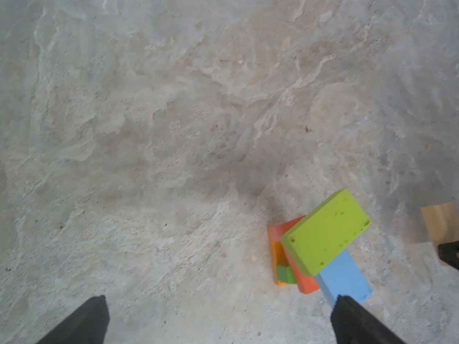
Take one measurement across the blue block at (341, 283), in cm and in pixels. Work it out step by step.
Real size ≈ 3.2 cm
Edge pixels: (324, 294), (360, 272)
Size in the image = √((360 - 324)² + (294 - 272)²) = 42 px
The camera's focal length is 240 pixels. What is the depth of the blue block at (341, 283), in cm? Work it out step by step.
Depth = focal length · real size / size in the image = 240 · 3.2 / 42 = 18.3 cm
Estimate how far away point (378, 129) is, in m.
0.345
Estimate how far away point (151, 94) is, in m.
0.319
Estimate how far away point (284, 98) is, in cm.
34.2
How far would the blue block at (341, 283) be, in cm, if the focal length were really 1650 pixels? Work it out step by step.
Depth = focal length · real size / size in the image = 1650 · 3.2 / 42 = 125.7 cm
